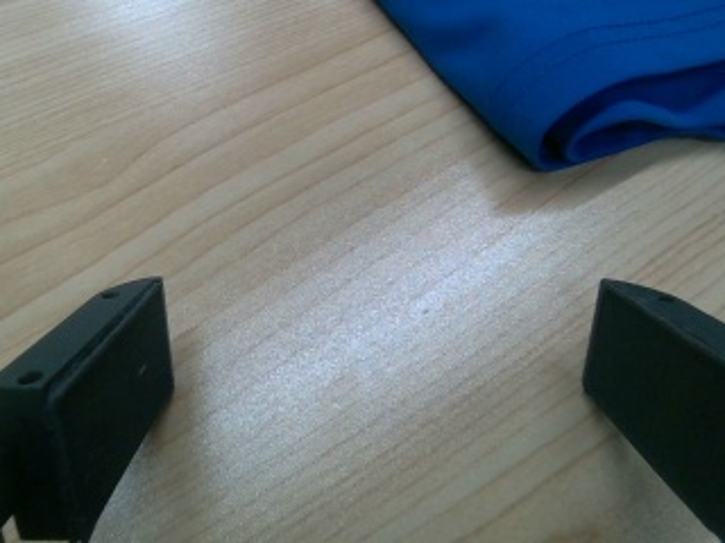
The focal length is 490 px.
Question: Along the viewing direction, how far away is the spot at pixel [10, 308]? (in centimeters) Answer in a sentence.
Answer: The distance from the camera to the spot at pixel [10, 308] is 10.5 centimetres.

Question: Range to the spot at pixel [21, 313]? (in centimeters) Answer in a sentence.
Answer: The range from the camera to the spot at pixel [21, 313] is 10.5 centimetres.

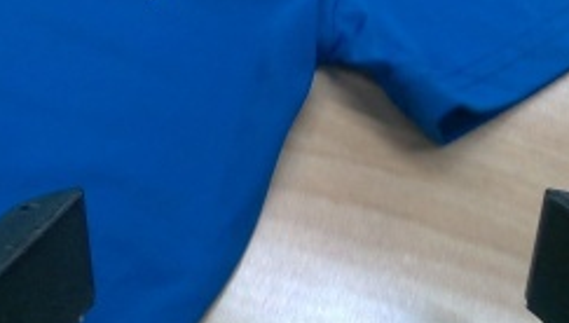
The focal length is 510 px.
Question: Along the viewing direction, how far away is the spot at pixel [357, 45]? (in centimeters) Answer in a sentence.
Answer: The distance from the camera to the spot at pixel [357, 45] is 16.8 centimetres.

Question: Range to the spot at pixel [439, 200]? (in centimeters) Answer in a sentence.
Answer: The range from the camera to the spot at pixel [439, 200] is 14.2 centimetres.

